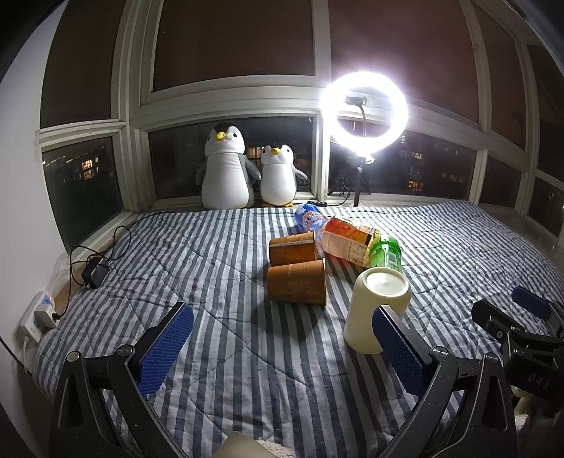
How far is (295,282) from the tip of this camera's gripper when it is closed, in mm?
180

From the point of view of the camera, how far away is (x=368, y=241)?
380 mm

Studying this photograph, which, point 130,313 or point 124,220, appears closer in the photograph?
point 130,313

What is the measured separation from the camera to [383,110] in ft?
2.033

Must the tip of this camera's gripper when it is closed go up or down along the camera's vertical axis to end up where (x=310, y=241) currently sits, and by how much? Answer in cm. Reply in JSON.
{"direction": "up", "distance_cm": 3.1}

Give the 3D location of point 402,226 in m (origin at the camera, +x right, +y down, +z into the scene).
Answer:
(0.365, -0.040, 0.593)

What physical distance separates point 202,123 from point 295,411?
864 mm

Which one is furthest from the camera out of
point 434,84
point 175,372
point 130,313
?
point 434,84

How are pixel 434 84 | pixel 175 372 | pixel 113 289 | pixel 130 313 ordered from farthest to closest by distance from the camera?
1. pixel 434 84
2. pixel 113 289
3. pixel 130 313
4. pixel 175 372

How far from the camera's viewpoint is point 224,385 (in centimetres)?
21.0

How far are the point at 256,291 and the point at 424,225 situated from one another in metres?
0.573

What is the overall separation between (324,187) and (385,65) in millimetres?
581

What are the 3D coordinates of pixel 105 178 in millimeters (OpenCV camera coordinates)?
(-661, -227, 582)

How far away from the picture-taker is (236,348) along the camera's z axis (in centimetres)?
25.9

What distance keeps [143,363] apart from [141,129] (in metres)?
0.895

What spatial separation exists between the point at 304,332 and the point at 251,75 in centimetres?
75.9

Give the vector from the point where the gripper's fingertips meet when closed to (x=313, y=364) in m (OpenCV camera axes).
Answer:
(0.039, 0.122, 0.108)

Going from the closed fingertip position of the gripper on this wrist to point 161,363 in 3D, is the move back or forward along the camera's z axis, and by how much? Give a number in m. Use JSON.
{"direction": "back", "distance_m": 0.058}

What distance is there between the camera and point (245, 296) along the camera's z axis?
353 mm

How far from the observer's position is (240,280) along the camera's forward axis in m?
0.391

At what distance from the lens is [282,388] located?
210 millimetres

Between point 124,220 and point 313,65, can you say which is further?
point 124,220

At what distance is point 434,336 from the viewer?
0.831 ft

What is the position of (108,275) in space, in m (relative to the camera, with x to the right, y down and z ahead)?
(-0.409, 0.084, 0.381)

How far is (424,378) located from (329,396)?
0.630 feet

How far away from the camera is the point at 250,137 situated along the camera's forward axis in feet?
2.386
